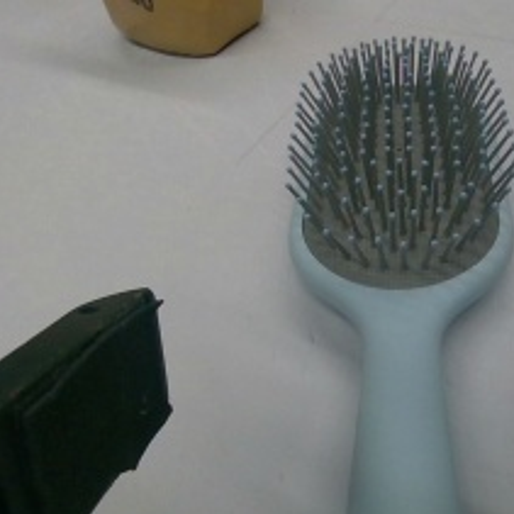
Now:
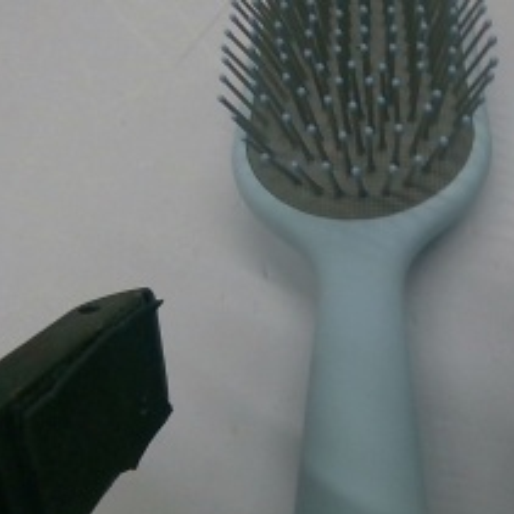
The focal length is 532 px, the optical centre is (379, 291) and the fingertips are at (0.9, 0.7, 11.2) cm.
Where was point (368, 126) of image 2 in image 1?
[413, 209]
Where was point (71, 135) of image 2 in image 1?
[143, 217]
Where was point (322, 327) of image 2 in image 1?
[367, 382]
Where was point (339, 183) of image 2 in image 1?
[385, 257]
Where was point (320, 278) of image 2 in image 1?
[365, 339]
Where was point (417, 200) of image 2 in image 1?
[452, 274]
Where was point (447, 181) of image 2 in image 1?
[477, 259]
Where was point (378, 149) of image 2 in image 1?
[419, 230]
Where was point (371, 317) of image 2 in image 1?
[413, 371]
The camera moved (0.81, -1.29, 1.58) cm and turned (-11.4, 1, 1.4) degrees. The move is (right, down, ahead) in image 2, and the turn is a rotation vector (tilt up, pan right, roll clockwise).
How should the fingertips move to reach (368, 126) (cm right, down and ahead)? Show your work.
In image 1: (413, 209)
Lens distortion: small
With the camera's turn undone = (413, 209) rotated by (11.4, -1, -1.4) degrees = (402, 95)
Shift in x = 402 - 368 = 34 px
Pixels from centre = 402 - 379 = 23 px
Depth = (focal length * move right - pixels from centre * move ahead) / shift = (532 * 0.81 - 23 * 1.58) / 34 = (430.92 - 36.34) / 34 = 394.58 / 34 = 11.6 cm
Right of the camera = (x - centre x) * depth / focal length = (368 - 379) * 11.6 / 532 = -0.2 cm
Down from the camera = (y - centre y) * depth / focal length = (126 - 291) * 11.6 / 532 = -3.6 cm
Offset = (right, down, depth) - fingertips = (-0.2, -3.6, 11.6) - (0.9, 0.7, 11.2) = (-1.1, -4.3, 0.4) cm
If I closed now, would that point be between the fingertips? no
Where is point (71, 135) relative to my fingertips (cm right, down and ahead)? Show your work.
In image 1: (143, 217)
Lens distortion: small
With the camera's turn undone = (143, 217) rotated by (11.4, -1, -1.4) degrees = (117, 110)
Shift in x = 117 - 71 = 46 px
Pixels from centre = 117 - 379 = -262 px
Depth = (focal length * move right - pixels from centre * move ahead) / shift = (532 * 0.81 - (-262) * 1.58) / 46 = (430.92 - (-413.96)) / 46 = 844.88 / 46 = 18.4 cm
Right of the camera = (x - centre x) * depth / focal length = (71 - 379) * 18.4 / 532 = -10.7 cm
Down from the camera = (y - centre y) * depth / focal length = (135 - 291) * 18.4 / 532 = -5.4 cm
Offset = (right, down, depth) - fingertips = (-10.7, -5.4, 18.4) - (0.9, 0.7, 11.2) = (-11.6, -6.1, 7.2) cm
If I closed now, would that point be between the fingertips? no
